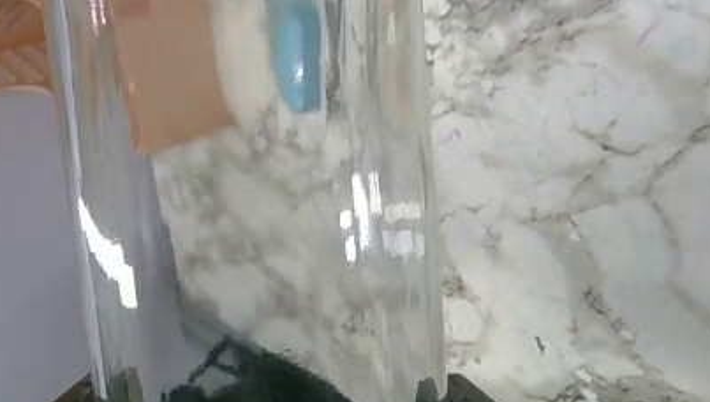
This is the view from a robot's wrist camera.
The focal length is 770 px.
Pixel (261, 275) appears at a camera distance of 0.13 metres.
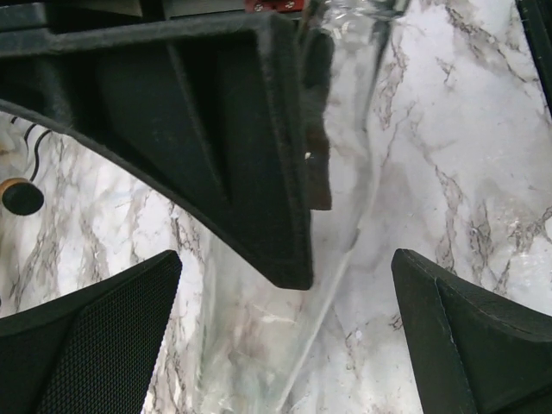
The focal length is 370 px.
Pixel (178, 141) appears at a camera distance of 0.10 metres.
